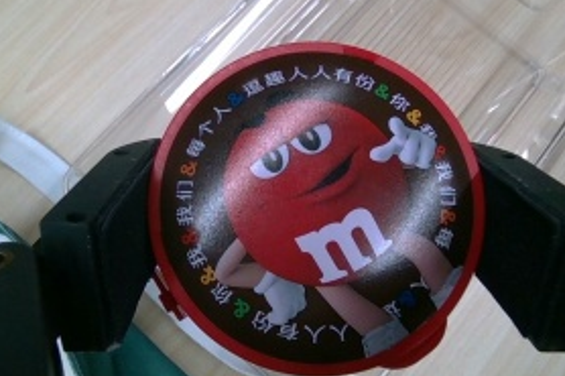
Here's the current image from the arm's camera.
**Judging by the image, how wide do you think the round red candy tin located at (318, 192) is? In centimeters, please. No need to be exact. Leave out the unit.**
6

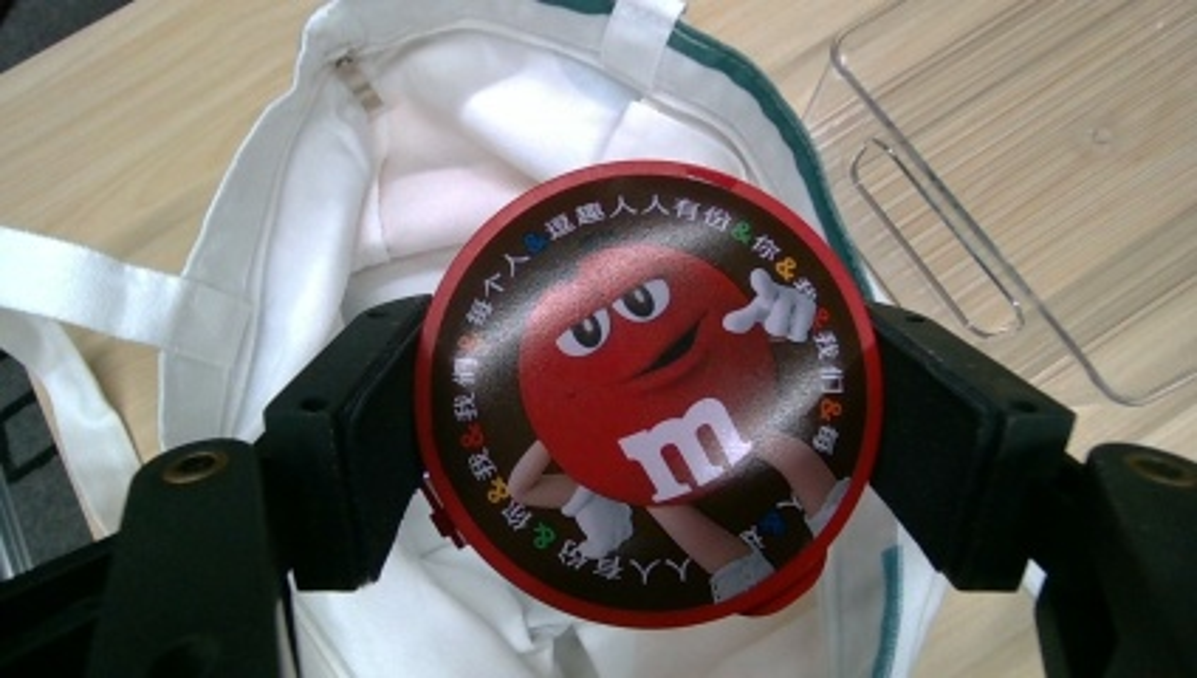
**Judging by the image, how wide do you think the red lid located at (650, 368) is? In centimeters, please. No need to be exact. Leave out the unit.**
6

